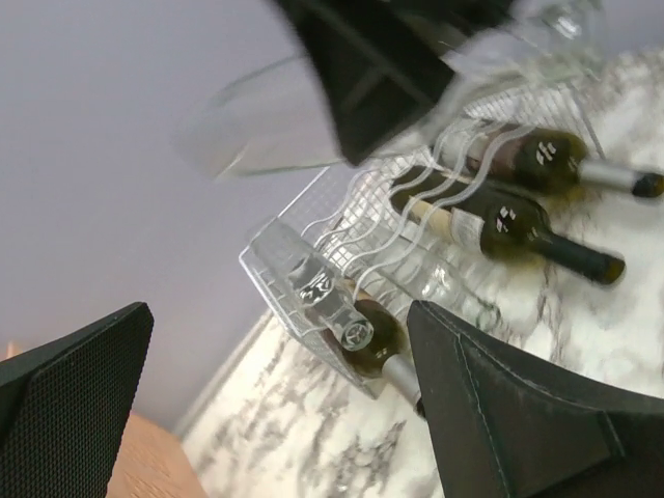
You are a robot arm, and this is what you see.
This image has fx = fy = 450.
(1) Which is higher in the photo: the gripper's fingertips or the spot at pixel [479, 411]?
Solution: The gripper's fingertips.
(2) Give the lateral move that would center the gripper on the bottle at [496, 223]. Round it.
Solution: Right 20 cm.
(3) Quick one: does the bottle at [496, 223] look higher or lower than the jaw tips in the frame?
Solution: Higher.
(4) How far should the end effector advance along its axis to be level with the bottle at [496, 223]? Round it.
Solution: 23 cm.
